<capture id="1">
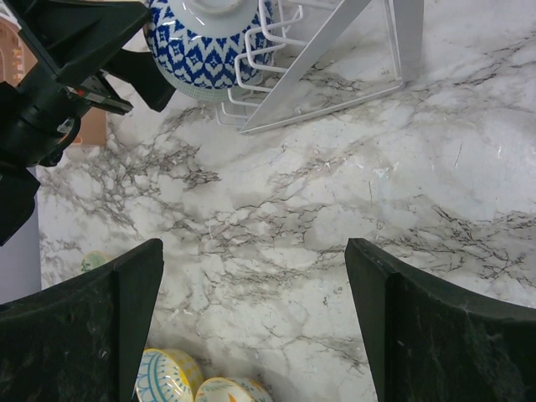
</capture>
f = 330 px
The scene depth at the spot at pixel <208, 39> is 9.8 inches.
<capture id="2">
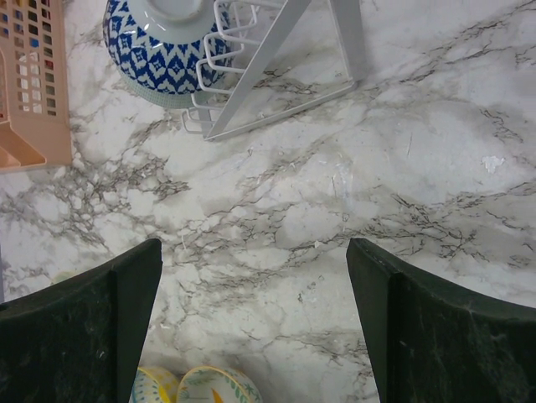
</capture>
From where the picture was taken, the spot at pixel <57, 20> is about 21.5 inches away.
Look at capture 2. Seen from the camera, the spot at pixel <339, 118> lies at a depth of 13.4 inches.
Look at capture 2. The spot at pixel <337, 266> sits 13.8 inches from the camera.
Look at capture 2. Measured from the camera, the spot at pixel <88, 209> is 21.7 inches away.
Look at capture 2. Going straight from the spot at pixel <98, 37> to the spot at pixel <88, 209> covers 10.8 inches.
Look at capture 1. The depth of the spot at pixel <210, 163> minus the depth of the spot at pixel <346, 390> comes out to 3.3 inches.
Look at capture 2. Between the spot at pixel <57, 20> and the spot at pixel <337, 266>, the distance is 23.7 inches.
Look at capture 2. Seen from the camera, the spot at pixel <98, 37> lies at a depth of 20.3 inches.
